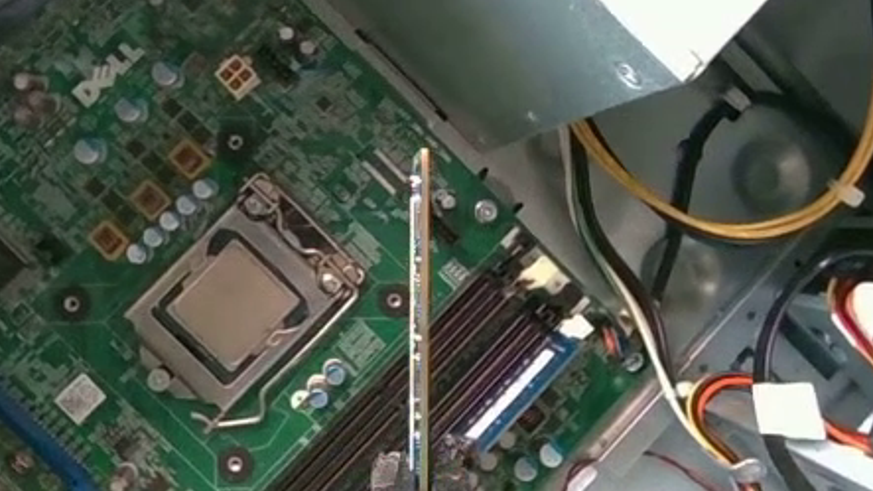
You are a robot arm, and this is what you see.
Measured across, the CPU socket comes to 71 millimeters.
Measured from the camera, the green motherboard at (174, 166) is 261 millimeters away.
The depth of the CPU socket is 255 millimeters.
